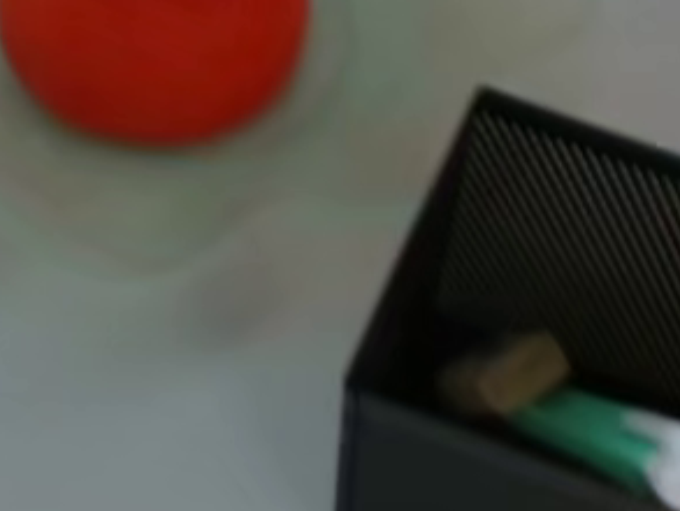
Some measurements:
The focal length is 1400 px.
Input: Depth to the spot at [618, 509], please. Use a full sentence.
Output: The estimated depth of the spot at [618, 509] from the camera is 25 centimeters.
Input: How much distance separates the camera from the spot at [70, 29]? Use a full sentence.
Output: From the viewpoint of this photo, the spot at [70, 29] is 36 centimeters away.
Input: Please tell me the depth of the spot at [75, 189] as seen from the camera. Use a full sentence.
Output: The camera sees the spot at [75, 189] at a depth of 39 centimeters.
